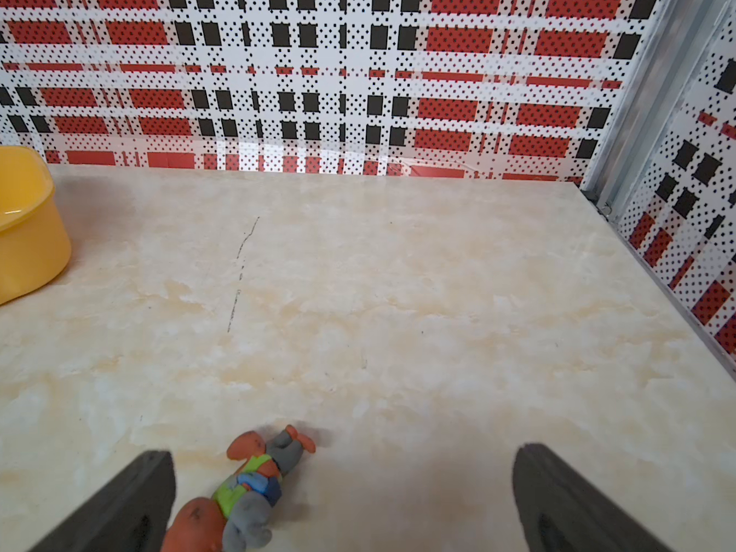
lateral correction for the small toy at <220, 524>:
Left.
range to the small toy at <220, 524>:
17 cm.
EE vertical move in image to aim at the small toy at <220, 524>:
Down.
